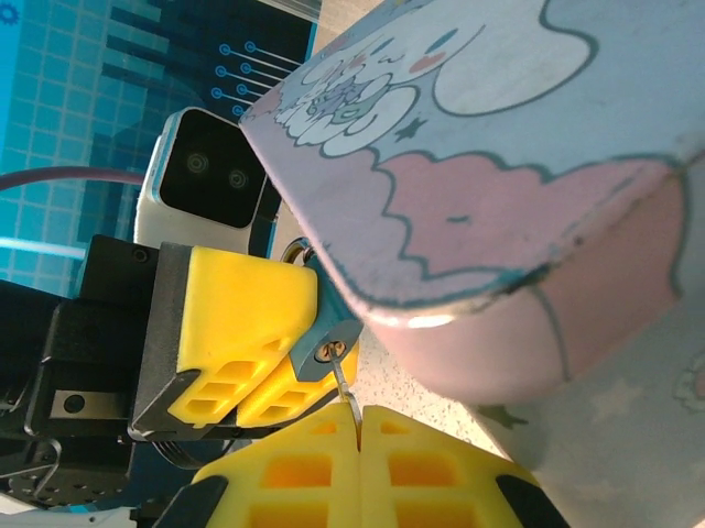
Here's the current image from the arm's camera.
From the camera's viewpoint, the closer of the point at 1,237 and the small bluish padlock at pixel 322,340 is the small bluish padlock at pixel 322,340.
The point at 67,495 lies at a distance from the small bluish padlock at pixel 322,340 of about 22.5 centimeters.
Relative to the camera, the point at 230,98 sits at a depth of 73.8 centimeters.
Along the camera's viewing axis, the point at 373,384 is 31.7 centimeters out.
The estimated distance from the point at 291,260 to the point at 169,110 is 68.7 centimeters.
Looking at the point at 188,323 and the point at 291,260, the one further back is the point at 291,260.
